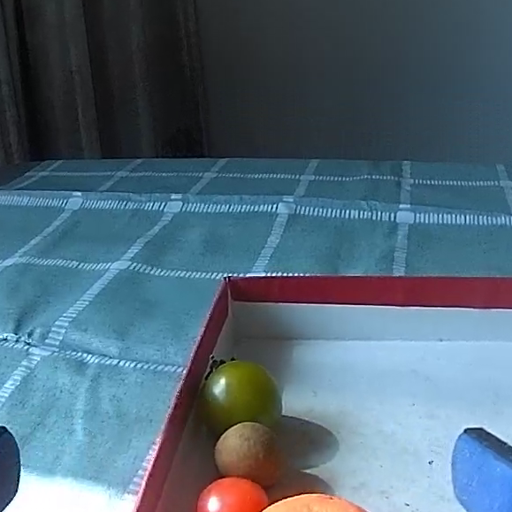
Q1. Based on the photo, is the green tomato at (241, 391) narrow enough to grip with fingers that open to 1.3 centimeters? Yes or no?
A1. No.

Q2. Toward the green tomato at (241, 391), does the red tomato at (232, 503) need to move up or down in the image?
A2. Up.

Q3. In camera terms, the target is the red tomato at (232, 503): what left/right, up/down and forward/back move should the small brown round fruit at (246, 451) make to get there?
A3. Left: 0.5 centimeters, down: 1.1 centimeters, back: 2.4 centimeters.

